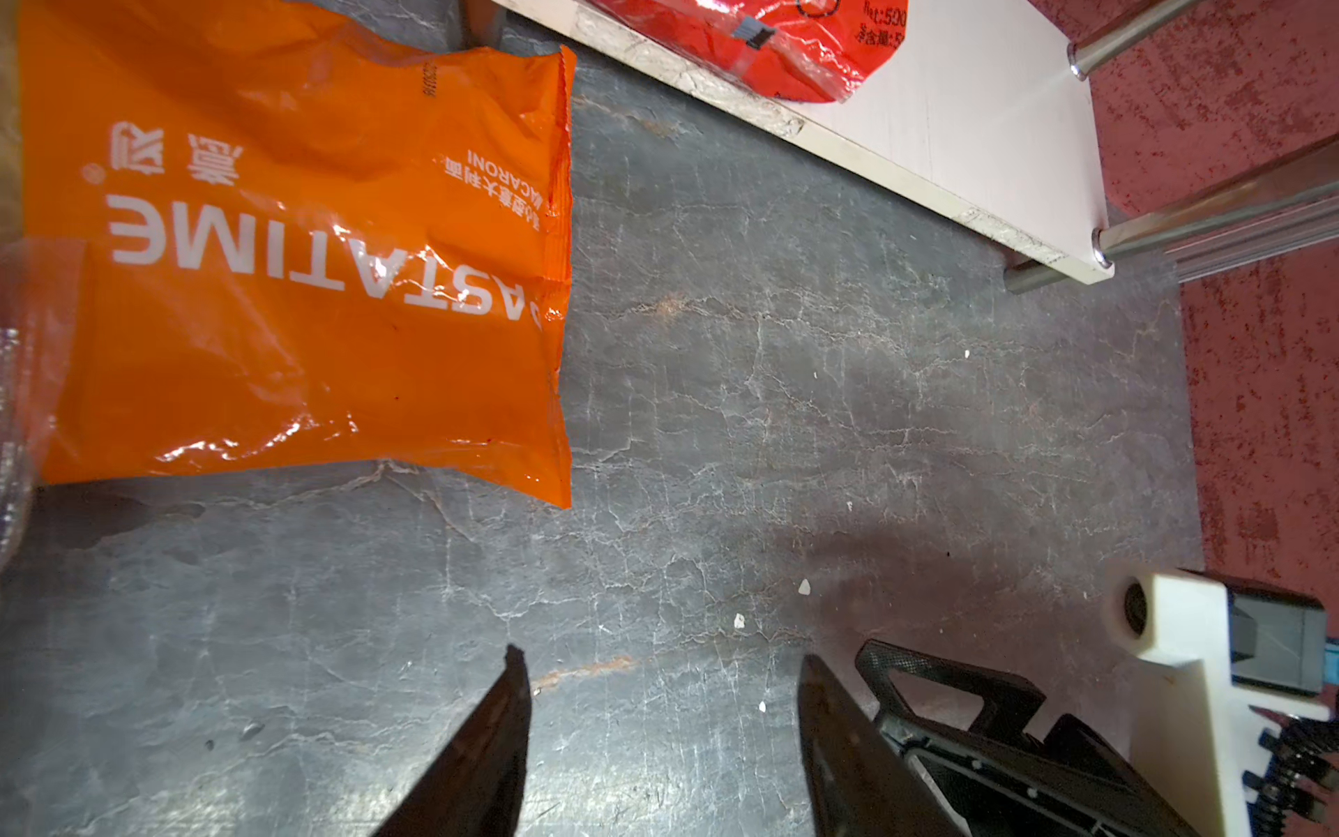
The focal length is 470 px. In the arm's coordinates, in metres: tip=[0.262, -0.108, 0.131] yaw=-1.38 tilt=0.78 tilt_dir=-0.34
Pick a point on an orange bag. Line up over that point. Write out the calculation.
Orange bag: at (304, 253)
Going straight down, the gripper lands at: (528, 592)
Error right in the picture ≈ -0.079 m
Error up in the picture ≈ 0.101 m
Picture right, in the arm's axes = (cos(yaw), sin(yaw)) = (cos(-1.38), sin(-1.38)) = (0.190, -0.982)
Picture up, in the arm's axes = (-sin(yaw), cos(yaw)) = (0.982, 0.190)
Move = error right × picture right + error up × picture up = -0.079 × (0.190, -0.982) + 0.101 × (0.982, 0.190) = (0.084, 0.097) m
Goal = tip + move = (0.262, -0.108) + (0.084, 0.097) = (0.346, -0.011) m
Length of the move = √(0.084² + 0.097²) = 0.128 m
Lined up before moving (within 0.02 m)? 0.128 ≥ 0.02, so no
